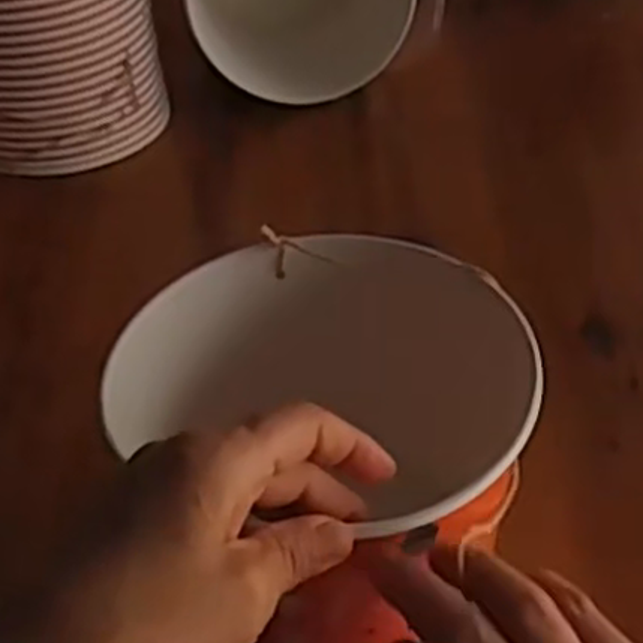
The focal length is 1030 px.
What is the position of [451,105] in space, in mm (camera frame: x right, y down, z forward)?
(99, -162, 787)

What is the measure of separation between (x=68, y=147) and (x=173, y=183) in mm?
77

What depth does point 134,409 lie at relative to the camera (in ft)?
1.246

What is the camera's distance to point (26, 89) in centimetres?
72.4

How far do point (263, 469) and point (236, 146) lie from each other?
532mm

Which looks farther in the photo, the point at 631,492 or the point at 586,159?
the point at 586,159

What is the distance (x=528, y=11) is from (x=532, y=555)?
0.608m

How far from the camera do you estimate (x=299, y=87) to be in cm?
80.4

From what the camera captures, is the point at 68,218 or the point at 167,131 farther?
the point at 167,131

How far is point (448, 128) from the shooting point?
30.19 inches

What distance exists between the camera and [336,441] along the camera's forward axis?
0.327 meters

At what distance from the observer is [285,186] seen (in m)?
0.758

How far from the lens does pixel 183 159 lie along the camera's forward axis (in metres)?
0.798

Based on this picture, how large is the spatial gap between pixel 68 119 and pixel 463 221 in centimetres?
28.4

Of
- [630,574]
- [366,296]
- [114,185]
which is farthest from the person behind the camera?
[114,185]

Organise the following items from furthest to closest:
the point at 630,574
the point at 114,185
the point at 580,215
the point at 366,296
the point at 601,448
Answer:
the point at 114,185 > the point at 580,215 > the point at 601,448 > the point at 630,574 > the point at 366,296

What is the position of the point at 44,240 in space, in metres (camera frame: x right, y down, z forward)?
(-0.189, -0.055, 0.724)

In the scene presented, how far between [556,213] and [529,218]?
0.018 m

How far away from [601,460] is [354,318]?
0.176 m

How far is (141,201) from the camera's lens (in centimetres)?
75.9

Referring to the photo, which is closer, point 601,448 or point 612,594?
point 612,594

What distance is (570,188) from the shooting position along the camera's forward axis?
70.5 centimetres

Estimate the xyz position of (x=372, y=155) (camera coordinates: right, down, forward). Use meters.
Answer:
(0.038, -0.121, 0.766)
